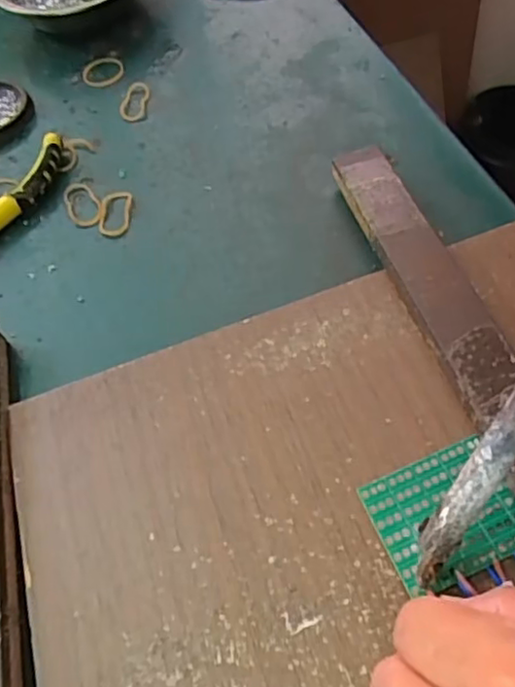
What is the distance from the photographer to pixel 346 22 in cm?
45.0

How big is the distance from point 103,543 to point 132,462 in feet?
0.118

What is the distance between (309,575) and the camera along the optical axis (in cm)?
26.6

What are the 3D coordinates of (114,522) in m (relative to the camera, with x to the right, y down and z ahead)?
(-0.062, 0.077, 0.286)

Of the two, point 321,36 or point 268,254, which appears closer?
point 268,254

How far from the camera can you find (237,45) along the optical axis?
45.6 cm

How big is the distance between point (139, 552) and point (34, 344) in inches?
5.28

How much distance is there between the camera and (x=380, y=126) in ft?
1.316

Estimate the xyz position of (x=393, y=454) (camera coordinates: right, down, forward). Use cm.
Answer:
(6.1, 4.9, 28.7)

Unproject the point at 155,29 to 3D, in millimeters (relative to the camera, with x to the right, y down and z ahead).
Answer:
(-80, -246, 478)

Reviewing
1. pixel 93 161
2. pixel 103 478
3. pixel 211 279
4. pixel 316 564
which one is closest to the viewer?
pixel 316 564

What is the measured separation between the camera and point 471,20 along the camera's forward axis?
95.3 centimetres

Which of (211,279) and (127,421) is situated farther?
(211,279)

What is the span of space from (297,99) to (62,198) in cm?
17.1

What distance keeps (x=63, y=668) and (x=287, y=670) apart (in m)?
0.087

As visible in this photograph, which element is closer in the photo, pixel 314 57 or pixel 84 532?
pixel 84 532

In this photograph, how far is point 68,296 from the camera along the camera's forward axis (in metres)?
0.363

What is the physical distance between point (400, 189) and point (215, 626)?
23.5 cm

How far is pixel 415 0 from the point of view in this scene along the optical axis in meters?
0.877

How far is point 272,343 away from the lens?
32.3 centimetres

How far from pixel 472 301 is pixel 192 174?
0.197 m

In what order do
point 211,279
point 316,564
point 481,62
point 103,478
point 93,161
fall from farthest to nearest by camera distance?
point 481,62
point 93,161
point 211,279
point 103,478
point 316,564

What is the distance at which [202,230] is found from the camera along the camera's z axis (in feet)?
1.242
